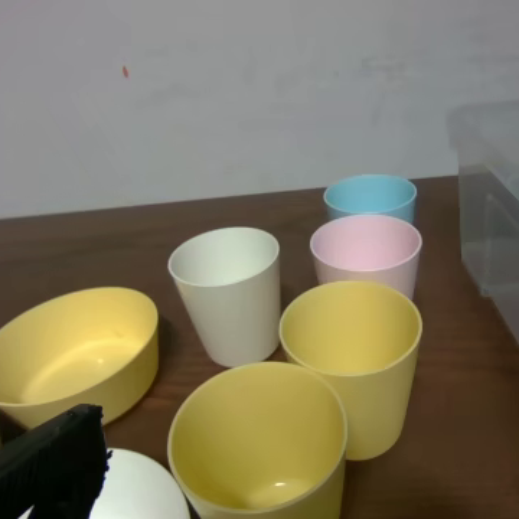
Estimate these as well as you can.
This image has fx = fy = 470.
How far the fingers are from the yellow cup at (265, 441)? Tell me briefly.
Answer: Right now, the yellow cup at (265, 441) is 0.166 m from the gripper tips.
